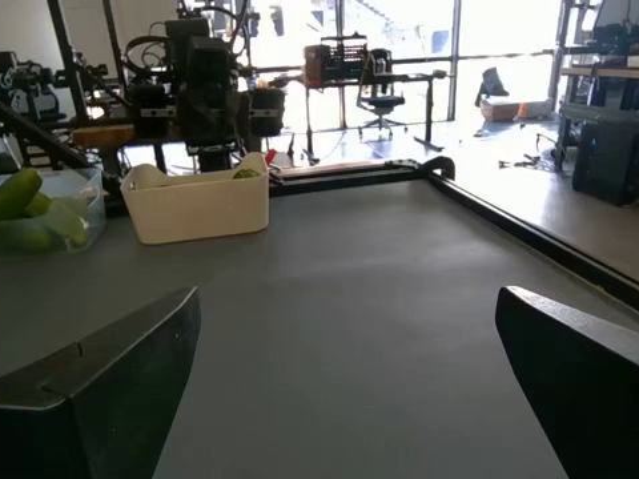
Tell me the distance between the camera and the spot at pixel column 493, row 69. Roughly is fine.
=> about 139in
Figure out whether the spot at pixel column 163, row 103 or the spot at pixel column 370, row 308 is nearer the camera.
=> the spot at pixel column 370, row 308
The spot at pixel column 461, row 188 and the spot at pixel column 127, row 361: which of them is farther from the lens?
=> the spot at pixel column 461, row 188
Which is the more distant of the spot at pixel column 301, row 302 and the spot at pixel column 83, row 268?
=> the spot at pixel column 83, row 268
